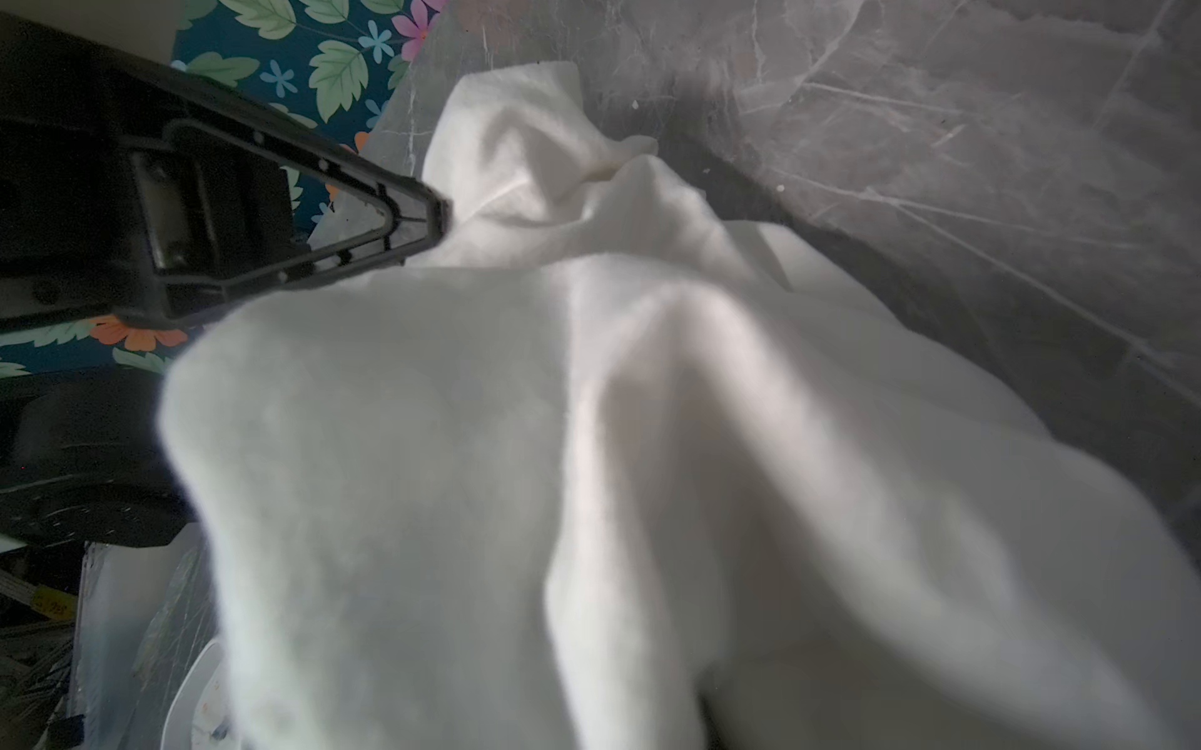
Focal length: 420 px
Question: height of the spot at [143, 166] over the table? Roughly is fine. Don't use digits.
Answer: one hundred fifty-four millimetres

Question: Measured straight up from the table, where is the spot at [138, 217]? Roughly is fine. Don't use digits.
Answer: one hundred fifty-two millimetres

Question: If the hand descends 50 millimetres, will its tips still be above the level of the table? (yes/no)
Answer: yes

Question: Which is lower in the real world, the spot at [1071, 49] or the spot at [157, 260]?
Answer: the spot at [1071, 49]

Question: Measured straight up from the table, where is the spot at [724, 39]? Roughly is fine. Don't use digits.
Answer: zero millimetres

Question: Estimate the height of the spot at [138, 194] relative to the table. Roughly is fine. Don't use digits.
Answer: one hundred fifty-four millimetres

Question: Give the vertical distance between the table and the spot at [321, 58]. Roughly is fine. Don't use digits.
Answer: thirty-five millimetres

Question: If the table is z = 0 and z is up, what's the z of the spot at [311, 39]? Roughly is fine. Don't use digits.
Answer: forty-eight millimetres

